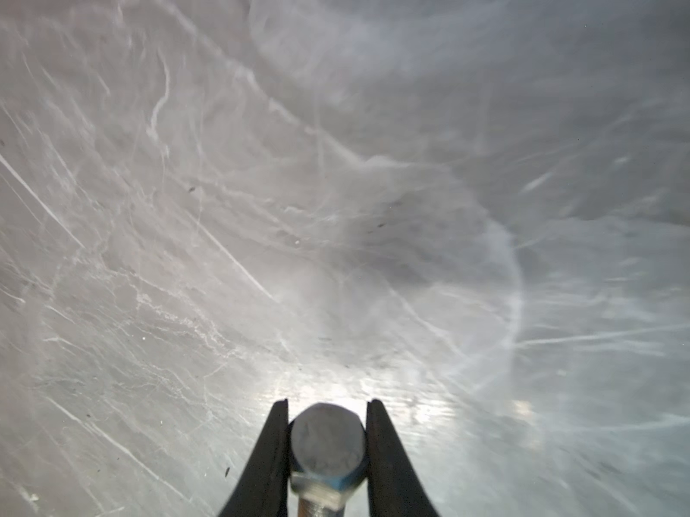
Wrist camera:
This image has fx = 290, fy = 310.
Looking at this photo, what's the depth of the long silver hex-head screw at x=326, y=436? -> Roughly 7.6 centimeters.
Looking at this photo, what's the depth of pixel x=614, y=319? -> Roughly 12.4 centimeters.
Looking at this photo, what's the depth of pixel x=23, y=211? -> Roughly 17.4 centimeters.
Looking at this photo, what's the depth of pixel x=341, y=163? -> Roughly 13.3 centimeters.
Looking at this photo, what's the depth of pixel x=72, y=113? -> Roughly 15.5 centimeters.
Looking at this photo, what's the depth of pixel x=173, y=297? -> Roughly 16.2 centimeters.
